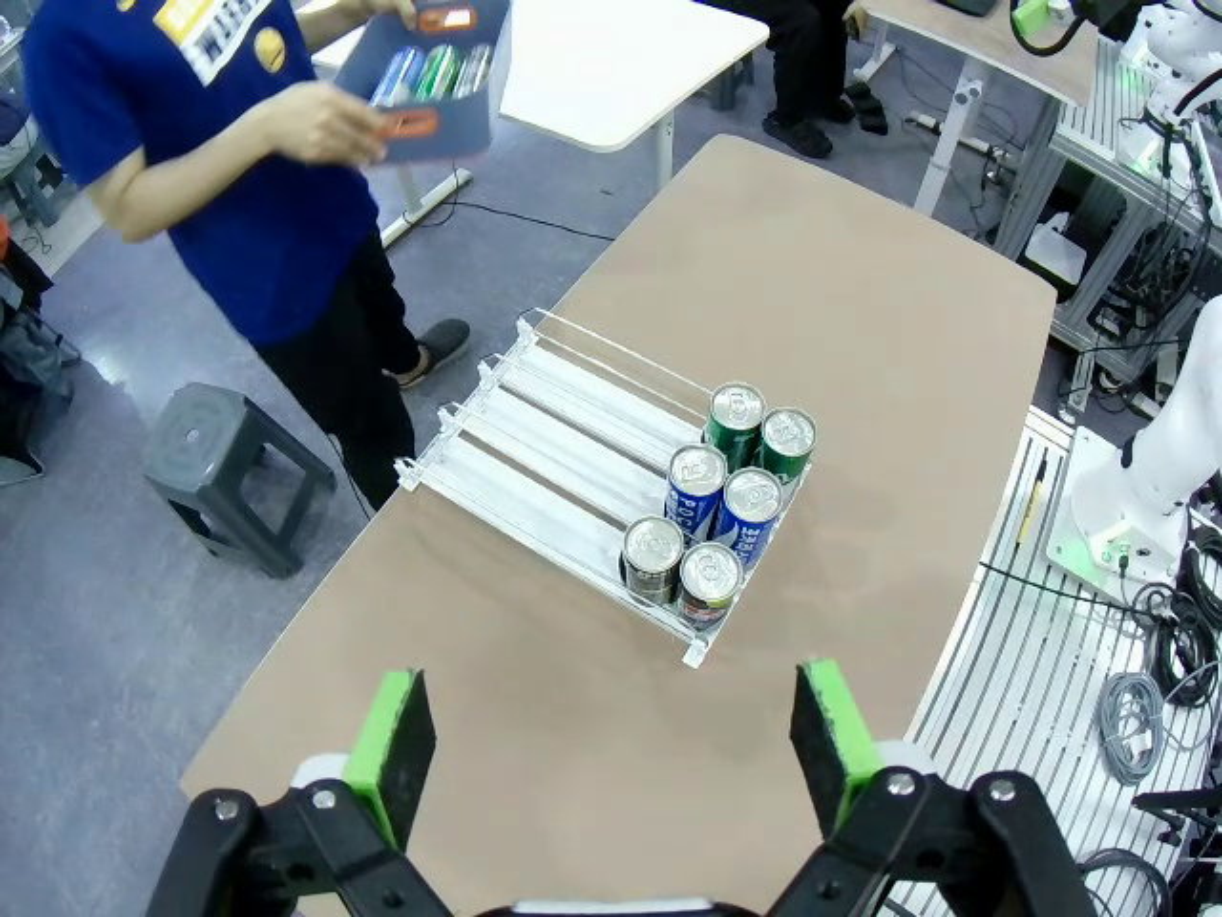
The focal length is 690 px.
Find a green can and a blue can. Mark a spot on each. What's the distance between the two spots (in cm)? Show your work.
Green can: pixel (736, 405), depth ≈ 61.8 cm
Blue can: pixel (749, 511), depth ≈ 56.8 cm
Difference in the image plane ≈ 9.2 cm
Depth difference = 61.8 − 56.8 = 5.0 cm
Straight-line distance = √(difference in the image plane² + depth difference²) = √(9.2² + 5.0²) = 10.5 cm
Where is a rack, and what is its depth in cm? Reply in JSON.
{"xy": [566, 434], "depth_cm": 76.4}
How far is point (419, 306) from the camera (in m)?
2.061
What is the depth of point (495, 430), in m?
0.768
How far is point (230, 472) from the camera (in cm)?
134.3
